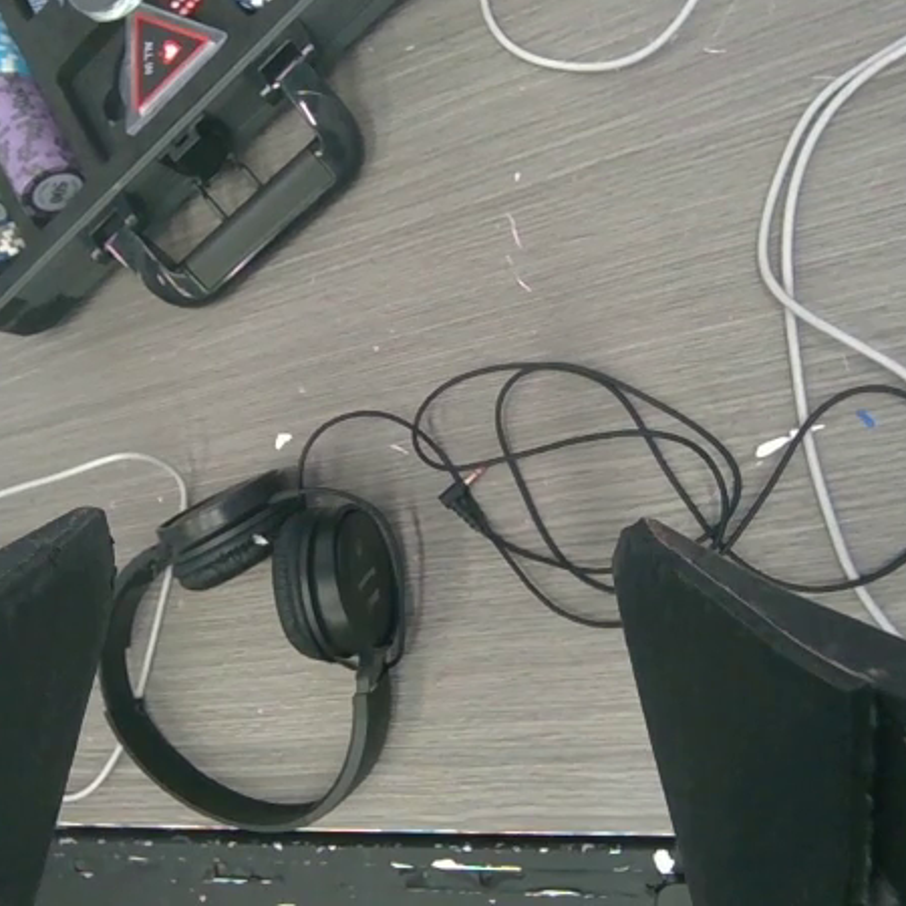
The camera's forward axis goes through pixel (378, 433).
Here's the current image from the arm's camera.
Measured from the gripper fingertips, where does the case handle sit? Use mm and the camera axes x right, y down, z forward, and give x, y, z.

(-93, -95, 298)

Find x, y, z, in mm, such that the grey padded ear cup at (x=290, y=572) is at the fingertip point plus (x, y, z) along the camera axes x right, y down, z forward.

(-33, 39, 209)

